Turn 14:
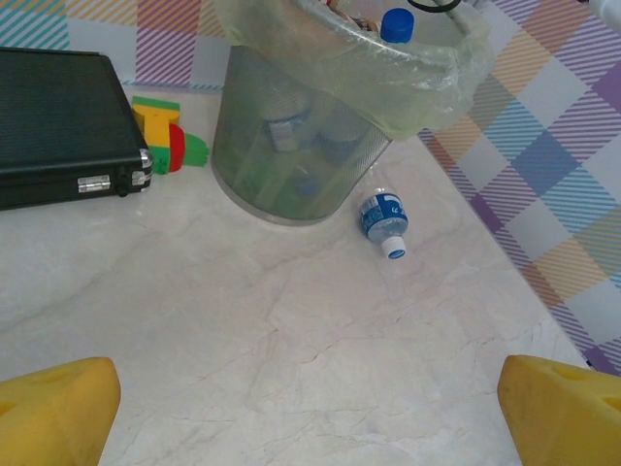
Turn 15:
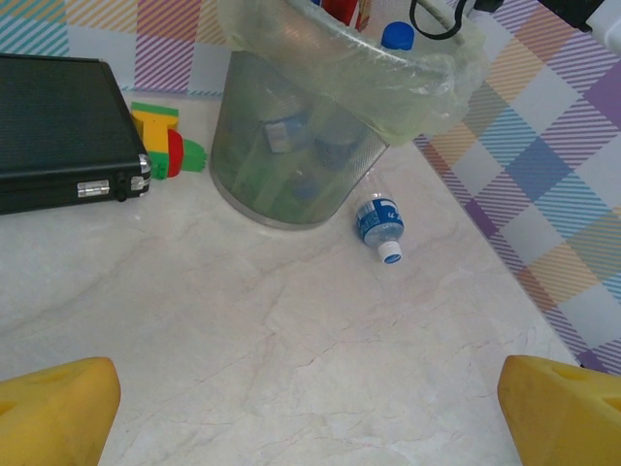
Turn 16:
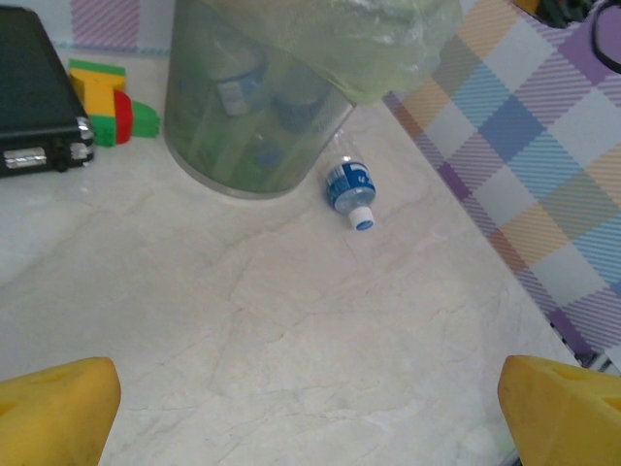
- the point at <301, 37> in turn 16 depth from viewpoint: 309mm.
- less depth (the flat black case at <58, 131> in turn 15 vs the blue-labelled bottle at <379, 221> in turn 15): The flat black case.
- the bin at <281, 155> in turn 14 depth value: 434mm.
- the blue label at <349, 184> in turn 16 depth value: 518mm.
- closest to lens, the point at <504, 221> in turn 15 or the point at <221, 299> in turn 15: The point at <221, 299> in turn 15.
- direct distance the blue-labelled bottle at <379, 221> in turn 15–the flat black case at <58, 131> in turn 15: 410mm.
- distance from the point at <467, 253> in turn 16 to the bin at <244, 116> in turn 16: 438mm.
